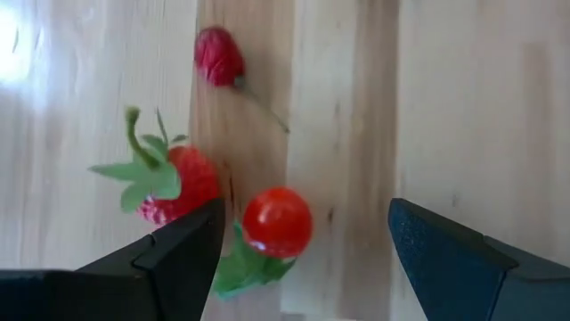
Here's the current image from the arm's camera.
1. Reading the image from its left edge, does the small red tomato at (277, 221) come later than the strawberry at (178, 185)?
a) no
b) yes
b
2. Asked to hand over the right-hand one of the two as seen in the picture, which would you give, the strawberry at (178, 185) or the small red tomato at (277, 221)?
a) the strawberry
b) the small red tomato
b
